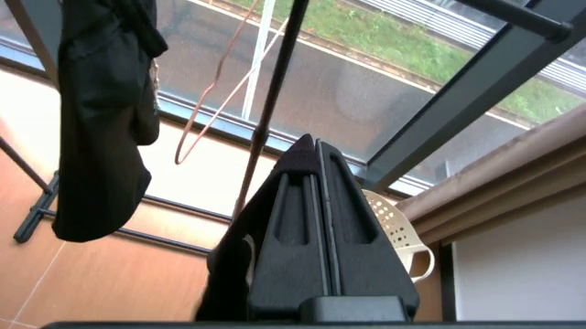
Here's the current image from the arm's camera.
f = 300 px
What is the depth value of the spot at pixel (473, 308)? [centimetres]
115.7 cm

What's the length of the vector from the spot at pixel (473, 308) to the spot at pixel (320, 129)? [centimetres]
97.5 cm

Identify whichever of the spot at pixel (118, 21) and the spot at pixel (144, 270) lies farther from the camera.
the spot at pixel (144, 270)

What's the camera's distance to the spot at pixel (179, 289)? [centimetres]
113.5 cm

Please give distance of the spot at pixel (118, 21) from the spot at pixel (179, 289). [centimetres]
100.4 cm

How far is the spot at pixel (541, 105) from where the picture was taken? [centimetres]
99.1 cm

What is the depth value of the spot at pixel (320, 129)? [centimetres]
143.4 cm

